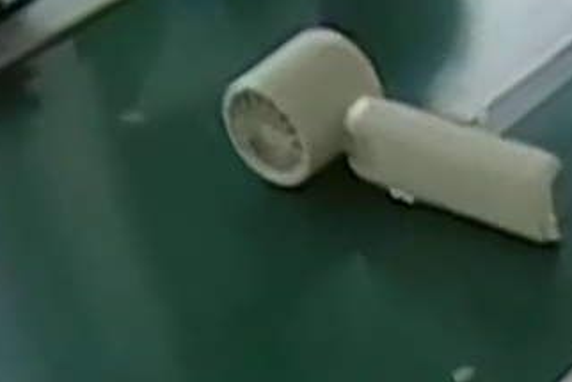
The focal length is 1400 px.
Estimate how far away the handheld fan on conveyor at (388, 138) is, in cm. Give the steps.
Edges: (224, 91), (560, 162)
True size ≈ 15.5 cm
Apparent size = √((560 − 224)² + (162 − 91)²) = 343 px
Distance from the camera = focal length × true size ÷ apparent size = 1400 × 15.5 ÷ 343 = 63.3 cm
